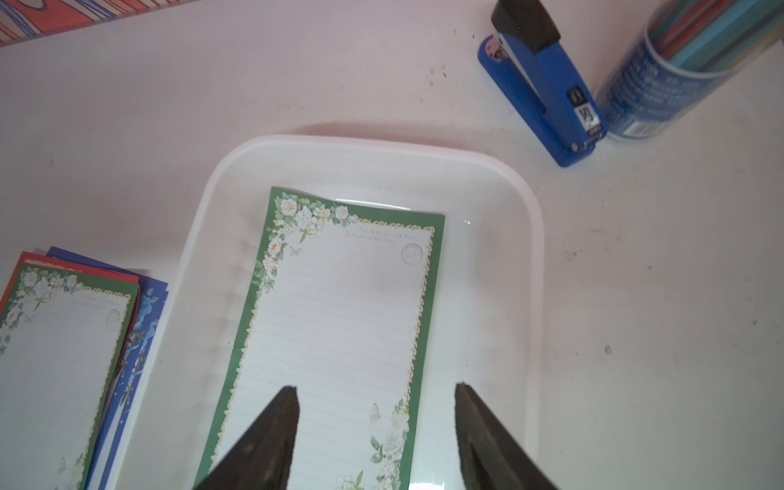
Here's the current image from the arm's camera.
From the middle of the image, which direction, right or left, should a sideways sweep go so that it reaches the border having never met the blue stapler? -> Left.
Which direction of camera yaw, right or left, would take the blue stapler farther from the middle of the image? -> Left.
